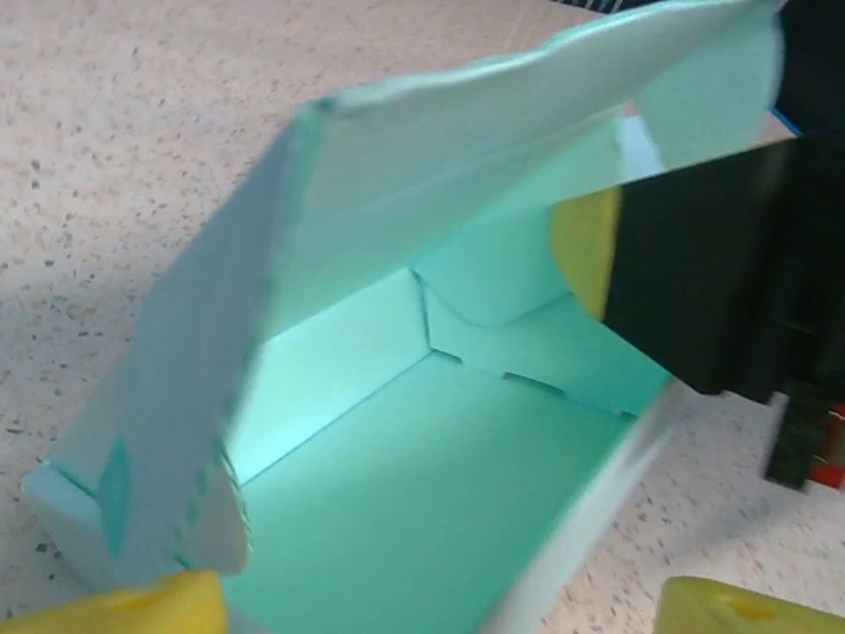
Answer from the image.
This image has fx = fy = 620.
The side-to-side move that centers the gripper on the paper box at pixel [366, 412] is 2.6 centimeters left.
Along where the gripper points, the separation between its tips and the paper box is 12.0 centimeters.
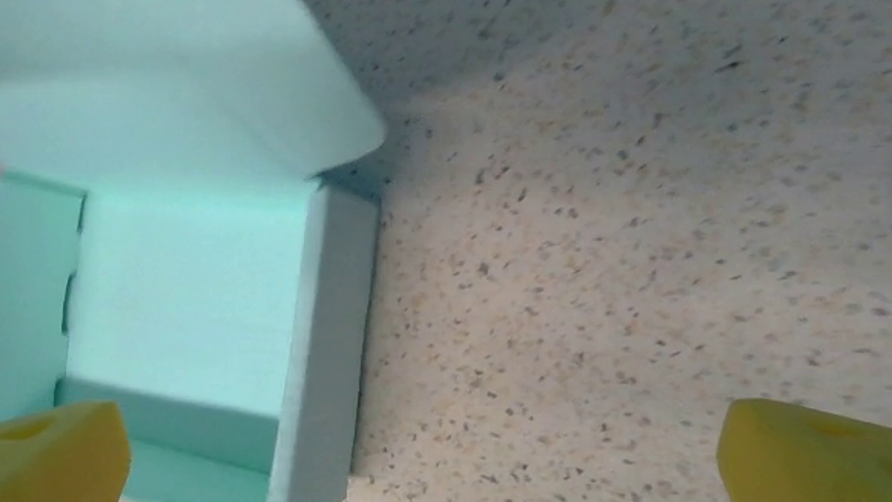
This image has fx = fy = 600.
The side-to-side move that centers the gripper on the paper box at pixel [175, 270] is 9.9 centimeters left.
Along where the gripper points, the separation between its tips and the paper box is 14.1 centimeters.
